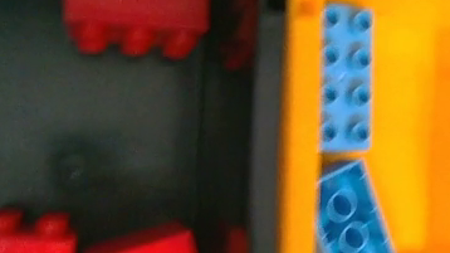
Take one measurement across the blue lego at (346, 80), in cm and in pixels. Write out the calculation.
Actual span ≈ 6.3 cm
Edge pixels: (345, 152), (348, 6)
Apparent span = √((348 - 345)² + (152 - 6)²) = 146 px
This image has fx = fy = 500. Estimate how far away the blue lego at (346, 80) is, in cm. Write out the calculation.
Depth = focal length · actual span / apparent span = 500 · 6.3 / 146 = 21.6 cm
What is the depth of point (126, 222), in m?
0.204
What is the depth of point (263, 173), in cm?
14.6
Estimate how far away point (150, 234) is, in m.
0.195
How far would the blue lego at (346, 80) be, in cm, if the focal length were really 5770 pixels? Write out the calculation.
Depth = focal length · actual span / apparent span = 5770 · 6.3 / 146 = 249.0 cm
